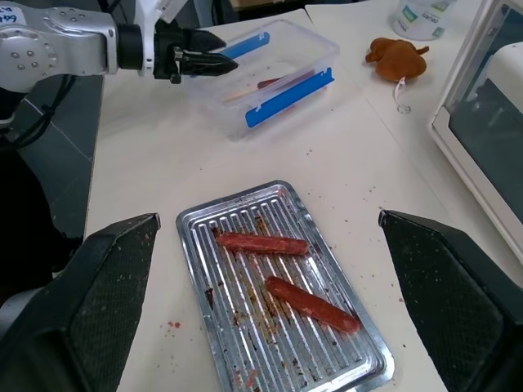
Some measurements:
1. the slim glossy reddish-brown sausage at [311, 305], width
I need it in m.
0.017 m, roughly.
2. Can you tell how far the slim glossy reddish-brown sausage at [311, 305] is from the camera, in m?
Roughly 0.281 m.
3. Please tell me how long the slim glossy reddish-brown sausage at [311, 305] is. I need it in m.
Around 0.087 m, longest side.
